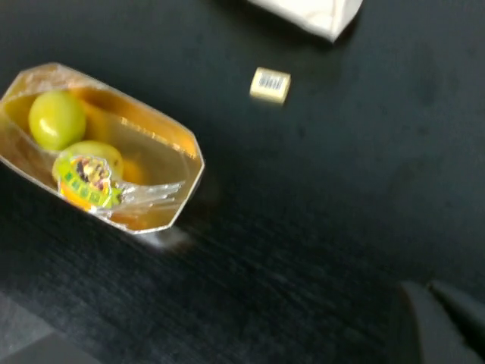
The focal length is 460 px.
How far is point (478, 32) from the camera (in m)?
0.44
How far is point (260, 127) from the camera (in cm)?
42.9
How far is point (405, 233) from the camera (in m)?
0.39
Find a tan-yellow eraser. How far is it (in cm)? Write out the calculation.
Pixel: (270, 85)
Opposite edges: (252, 81), (288, 89)
Span in pixels = sqrt((288 - 252)^2 + (89 - 81)^2) = 37 px
Actual span: about 3.5 cm
Distance = focal length * actual span / span in pixels = 460 * 3.5 / 37 = 43.5 cm
